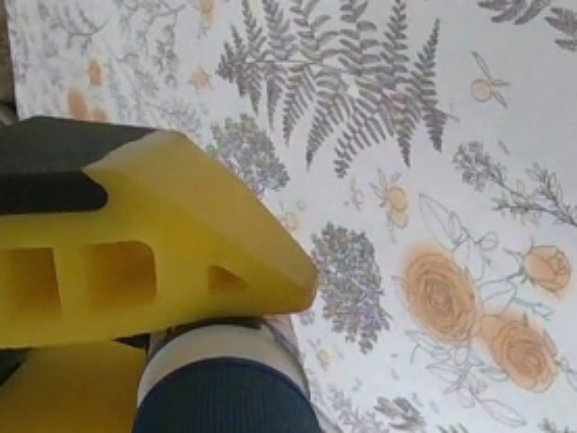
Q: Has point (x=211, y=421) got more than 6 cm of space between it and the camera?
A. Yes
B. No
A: A. Yes
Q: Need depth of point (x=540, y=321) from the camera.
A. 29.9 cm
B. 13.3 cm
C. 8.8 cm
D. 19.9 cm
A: A. 29.9 cm
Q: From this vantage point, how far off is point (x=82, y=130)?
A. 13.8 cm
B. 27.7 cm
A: A. 13.8 cm
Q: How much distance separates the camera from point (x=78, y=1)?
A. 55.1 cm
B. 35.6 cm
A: A. 55.1 cm
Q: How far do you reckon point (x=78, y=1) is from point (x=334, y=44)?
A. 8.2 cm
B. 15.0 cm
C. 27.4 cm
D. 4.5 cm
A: C. 27.4 cm
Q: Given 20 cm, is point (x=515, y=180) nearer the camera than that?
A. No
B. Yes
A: A. No
